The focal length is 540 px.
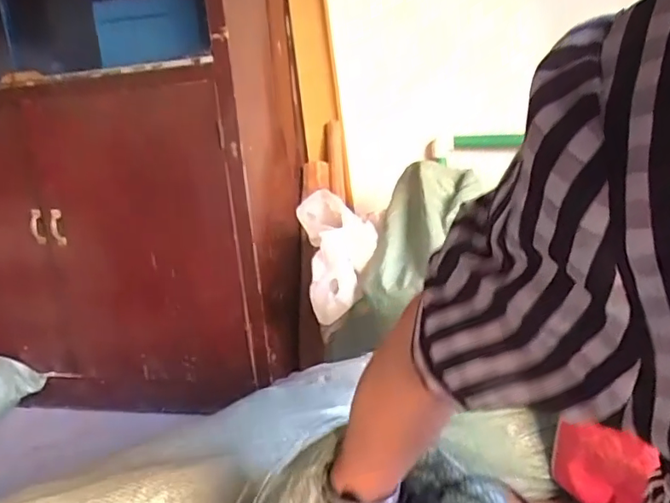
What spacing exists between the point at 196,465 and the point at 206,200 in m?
0.801

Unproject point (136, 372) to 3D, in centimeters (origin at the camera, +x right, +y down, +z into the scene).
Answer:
(-48.7, 29.6, 132.9)

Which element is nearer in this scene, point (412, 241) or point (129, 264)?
point (412, 241)

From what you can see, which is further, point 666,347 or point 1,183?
point 1,183

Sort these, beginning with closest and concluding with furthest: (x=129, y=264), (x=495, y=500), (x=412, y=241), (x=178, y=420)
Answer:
(x=495, y=500)
(x=412, y=241)
(x=178, y=420)
(x=129, y=264)

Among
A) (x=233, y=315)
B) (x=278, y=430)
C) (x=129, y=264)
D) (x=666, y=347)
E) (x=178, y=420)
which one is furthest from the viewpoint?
(x=129, y=264)

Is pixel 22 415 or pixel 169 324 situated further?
pixel 22 415

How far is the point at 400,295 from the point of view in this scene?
3.140 ft

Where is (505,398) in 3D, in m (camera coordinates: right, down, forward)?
(0.084, 0.073, 0.267)

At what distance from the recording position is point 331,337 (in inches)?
49.24

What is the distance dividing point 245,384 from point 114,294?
52.2 centimetres

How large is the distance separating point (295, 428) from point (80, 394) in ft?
3.107

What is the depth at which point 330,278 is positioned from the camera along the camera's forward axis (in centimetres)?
103.2

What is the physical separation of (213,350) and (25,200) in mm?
678

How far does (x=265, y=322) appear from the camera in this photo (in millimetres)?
1264

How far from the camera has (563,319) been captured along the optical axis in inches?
9.06

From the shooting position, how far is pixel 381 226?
115.2cm

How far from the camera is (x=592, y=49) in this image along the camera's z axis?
0.198m

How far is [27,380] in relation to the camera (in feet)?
4.445

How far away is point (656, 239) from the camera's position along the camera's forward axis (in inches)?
6.98

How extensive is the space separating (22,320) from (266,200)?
0.728m

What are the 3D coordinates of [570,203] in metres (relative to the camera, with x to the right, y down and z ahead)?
(0.082, -0.017, 0.188)

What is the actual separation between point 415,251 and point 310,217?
25.3 centimetres
